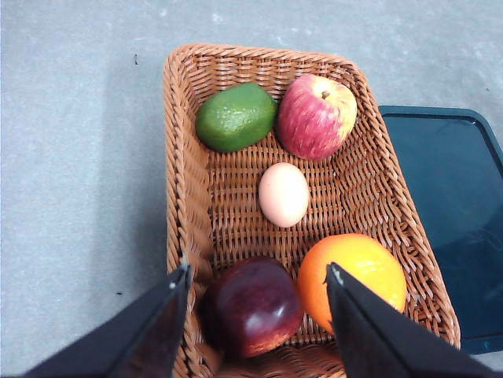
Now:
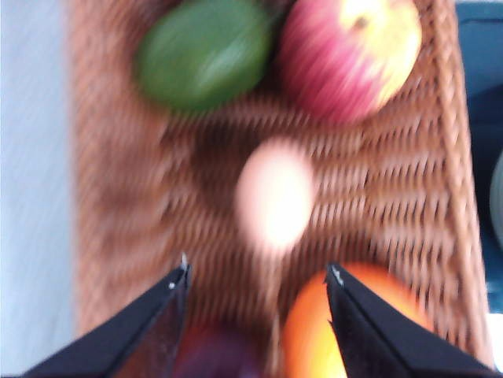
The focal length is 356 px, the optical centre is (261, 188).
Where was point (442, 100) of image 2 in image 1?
[376, 139]
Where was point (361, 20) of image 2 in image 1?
[324, 94]
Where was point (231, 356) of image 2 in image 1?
[266, 268]
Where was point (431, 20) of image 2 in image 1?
[362, 101]
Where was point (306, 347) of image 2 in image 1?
[314, 273]
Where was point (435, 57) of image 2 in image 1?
[367, 119]
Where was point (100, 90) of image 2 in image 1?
[182, 125]
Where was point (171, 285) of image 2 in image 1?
on the gripper
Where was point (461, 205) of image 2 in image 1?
[398, 190]
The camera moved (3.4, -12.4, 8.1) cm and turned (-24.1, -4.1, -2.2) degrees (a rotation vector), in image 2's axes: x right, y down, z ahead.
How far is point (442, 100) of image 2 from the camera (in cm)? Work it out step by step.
Match in image 1: (376, 139)
Lens distortion: small
Without the rotation = (376, 139) rotated by (24.1, 4.1, 2.2) degrees = (433, -32)
Shift in y = -32 - 100 = -132 px
Pixels from centre = -32 - 188 = -220 px
Depth = (focal length × move down - pixels from centre × move ahead) / shift = (356 × (-12.4) - (-220) × 8.1) / (-132) = (-4414.4 - (-1782)) / (-132) = -2632.4 / (-132) = 19.9 cm
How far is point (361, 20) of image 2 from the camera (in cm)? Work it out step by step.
Match in image 1: (324, 94)
Lens distortion: small
Without the rotation = (324, 94) rotated by (24.1, 4.1, 2.2) degrees = (378, -99)
Shift in y = -99 - 20 = -119 px
Pixels from centre = -99 - 188 = -287 px
Depth = (focal length × move down - pixels from centre × move ahead) / shift = (356 × (-12.4) - (-287) × 8.1) / (-119) = (-4414.4 - (-2324.7)) / (-119) = -2089.7 / (-119) = 17.6 cm
